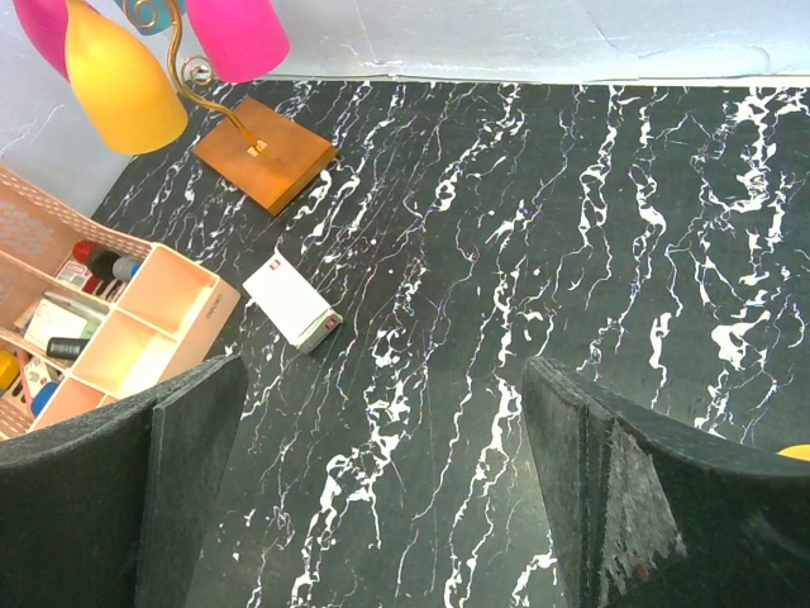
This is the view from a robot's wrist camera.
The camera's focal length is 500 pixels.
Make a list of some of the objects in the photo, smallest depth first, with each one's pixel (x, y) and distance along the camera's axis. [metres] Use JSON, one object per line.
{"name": "yellow round object", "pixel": [127, 94], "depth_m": 0.427}
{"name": "white small box", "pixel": [296, 309], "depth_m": 0.513}
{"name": "yellow round object", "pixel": [9, 366], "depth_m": 0.637}
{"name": "white small box", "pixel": [74, 272], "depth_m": 0.687}

